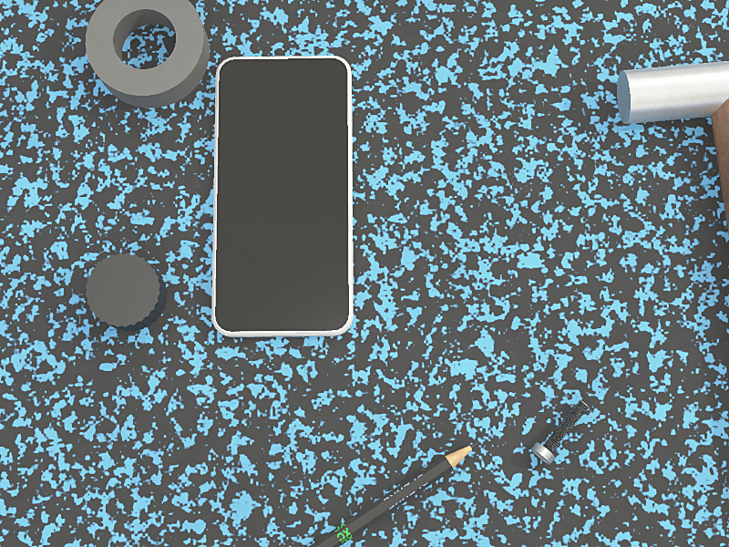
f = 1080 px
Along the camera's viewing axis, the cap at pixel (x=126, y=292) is 521 mm out.
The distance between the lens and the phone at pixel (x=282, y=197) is 539 mm.
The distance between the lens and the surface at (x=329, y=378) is 531 mm.
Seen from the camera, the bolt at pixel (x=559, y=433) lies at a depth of 517 mm.
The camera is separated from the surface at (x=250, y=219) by 537 mm.
